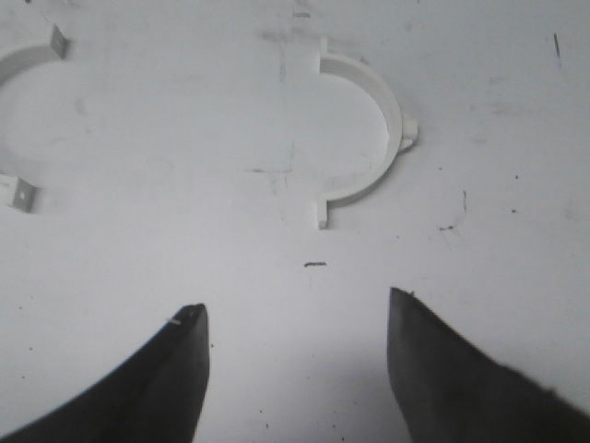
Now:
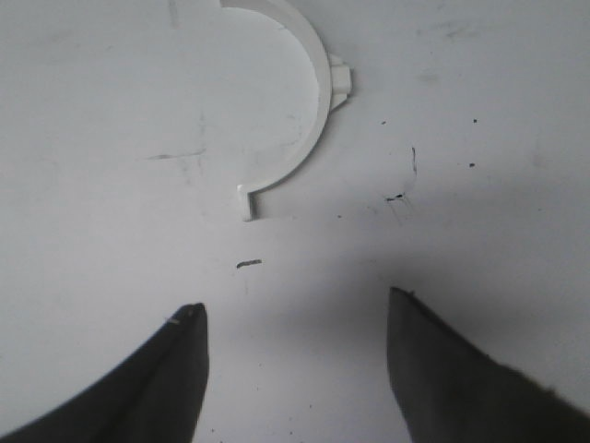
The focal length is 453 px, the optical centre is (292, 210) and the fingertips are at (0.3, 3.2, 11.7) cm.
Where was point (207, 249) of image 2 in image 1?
[281, 247]
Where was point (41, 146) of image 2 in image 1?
[162, 152]
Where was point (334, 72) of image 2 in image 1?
[405, 123]
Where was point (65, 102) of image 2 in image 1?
[186, 123]
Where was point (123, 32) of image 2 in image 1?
[240, 79]
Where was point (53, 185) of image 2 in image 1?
[165, 182]
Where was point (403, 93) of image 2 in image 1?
[457, 149]
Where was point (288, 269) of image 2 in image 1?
[348, 274]
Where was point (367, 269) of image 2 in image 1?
[418, 285]
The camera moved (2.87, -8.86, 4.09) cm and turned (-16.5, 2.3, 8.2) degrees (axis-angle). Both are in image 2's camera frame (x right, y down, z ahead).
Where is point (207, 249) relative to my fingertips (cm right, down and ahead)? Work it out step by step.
In image 1: (281, 247)
Lens distortion: small
With the camera's turn undone = (281, 247) rotated by (16.5, -2.3, -8.2) degrees = (258, 118)
Disparity in y = 118 - 249 = -131 px
Pixels from centre = 118 - 210 = -92 px
Depth = (focal length * move down - pixels from centre * move ahead) / disparity = (453 * (-8.86) - (-92) * 4.09) / (-131) = (-4013.58 - (-376.28)) / (-131) = -3637.3 / (-131) = 27.8 cm
Right of the camera = (x - centre x) * depth / focal length = (207 - 292) * 27.8 / 453 = -5.2 cm
Down from the camera = (y - centre y) * depth / focal length = (249 - 210) * 27.8 / 453 = 2.4 cm
From the fingertips = (right, down, depth) - fingertips = (-5.2, 2.4, 27.8) - (0.3, 3.2, 11.7) = (-5.5, -0.8, 16.1) cm
Is that point where the fingertips would close? no
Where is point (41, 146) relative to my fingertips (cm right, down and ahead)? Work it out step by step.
In image 1: (162, 152)
Lens distortion: small
With the camera's turn undone = (162, 152) rotated by (16.5, -2.3, -8.2) degrees = (113, 32)
Disparity in y = 32 - 146 = -114 px
Pixels from centre = 32 - 210 = -178 px
Depth = (focal length * move down - pixels from centre * move ahead) / disparity = (453 * (-8.86) - (-178) * 4.09) / (-114) = (-4013.58 - (-728.02)) / (-114) = -3285.56 / (-114) = 28.8 cm
Right of the camera: about -15.7 cm
Down from the camera: about -4.1 cm
From the fingertips = (right, down, depth) - fingertips = (-15.7, -4.1, 28.8) - (0.3, 3.2, 11.7) = (-16.0, -7.3, 17.1) cm
Is that point where the fingertips would close? no
